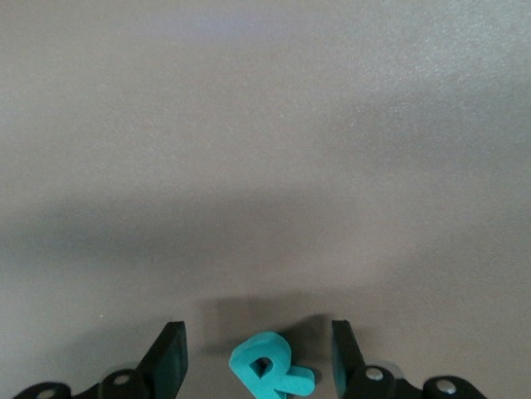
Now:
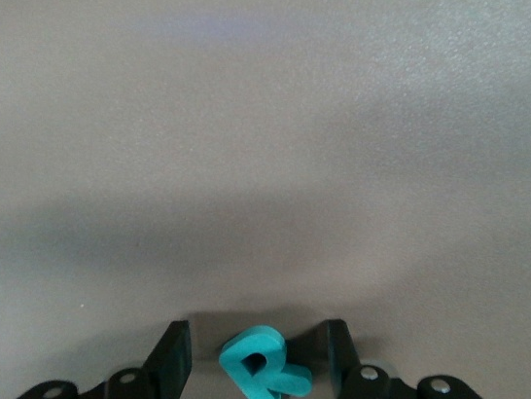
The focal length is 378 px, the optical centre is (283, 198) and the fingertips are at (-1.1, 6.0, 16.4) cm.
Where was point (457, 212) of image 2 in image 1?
[450, 203]
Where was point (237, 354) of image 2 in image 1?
[246, 358]
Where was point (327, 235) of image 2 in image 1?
[325, 228]
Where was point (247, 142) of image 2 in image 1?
[247, 141]
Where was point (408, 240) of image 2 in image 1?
[404, 231]
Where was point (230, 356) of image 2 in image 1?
[239, 360]
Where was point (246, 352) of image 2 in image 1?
[254, 357]
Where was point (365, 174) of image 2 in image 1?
[362, 168]
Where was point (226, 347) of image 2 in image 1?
[235, 351]
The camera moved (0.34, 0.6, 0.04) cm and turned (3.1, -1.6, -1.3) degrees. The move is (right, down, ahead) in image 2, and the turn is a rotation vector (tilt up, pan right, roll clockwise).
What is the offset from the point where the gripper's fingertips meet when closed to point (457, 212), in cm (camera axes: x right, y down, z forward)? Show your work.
Match in image 1: (450, 203)
Lens distortion: small
With the camera's turn undone = (450, 203) rotated by (-3.1, 1.6, 1.3) degrees = (463, 228)
Disparity in y = 228 - 212 = 16 px
Pixels from centre = 228 - 198 = 30 px
Depth = (focal length · move down - pixels from centre · move ahead) / disparity = (378 · 0.6 - 30 · 0.04) / 16 = (226.8 - 1.2) / 16 = 225.6 / 16 = 14.1 cm
Right of the camera = (x - centre x) · depth / focal length = (457 - 283) · 14.1 / 378 = 6.5 cm
Down from the camera = (y - centre y) · depth / focal length = (212 - 198) · 14.1 / 378 = 0.5 cm
Offset = (right, down, depth) - fingertips = (6.5, 0.5, 14.1) - (-1.1, 6.0, 16.4) = (7.6, -5.5, -2.3) cm
Between the fingers? no
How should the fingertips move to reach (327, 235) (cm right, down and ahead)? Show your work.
Match in image 1: (325, 228)
Lens distortion: small
With the camera's turn undone = (325, 228) rotated by (-3.1, 1.6, 1.3) degrees = (335, 250)
Disparity in y = 250 - 235 = 15 px
Pixels from centre = 250 - 198 = 52 px
Depth = (focal length · move down - pixels from centre · move ahead) / disparity = (378 · 0.6 - 52 · 0.04) / 15 = (226.8 - 2.08) / 15 = 224.72 / 15 = 15.0 cm
Right of the camera = (x - centre x) · depth / focal length = (327 - 283) · 15.0 / 378 = 1.7 cm
Down from the camera = (y - centre y) · depth / focal length = (235 - 198) · 15.0 / 378 = 1.5 cm
Offset = (right, down, depth) - fingertips = (1.7, 1.5, 15.0) - (-1.1, 6.0, 16.4) = (2.8, -4.5, -1.4) cm
Between the fingers? no
